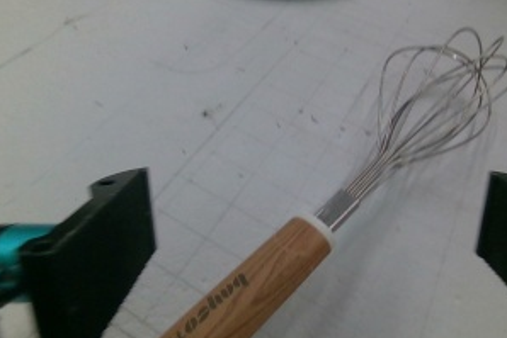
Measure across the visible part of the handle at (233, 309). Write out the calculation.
Physical size ≈ 2.0 cm
Opposite edges: (214, 288), (254, 332)
Apparent size = √((254 − 214)² + (332 − 288)²) = 59 px
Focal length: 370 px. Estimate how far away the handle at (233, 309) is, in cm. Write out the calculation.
Depth = focal length × physical size ÷ apparent size = 370 × 2.0 ÷ 59 = 12.5 cm
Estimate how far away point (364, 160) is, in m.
0.194
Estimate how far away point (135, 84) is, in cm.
20.9
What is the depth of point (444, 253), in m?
0.167
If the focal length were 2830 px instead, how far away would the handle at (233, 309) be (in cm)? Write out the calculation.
Depth = focal length × physical size ÷ apparent size = 2830 × 2.0 ÷ 59 = 95.9 cm
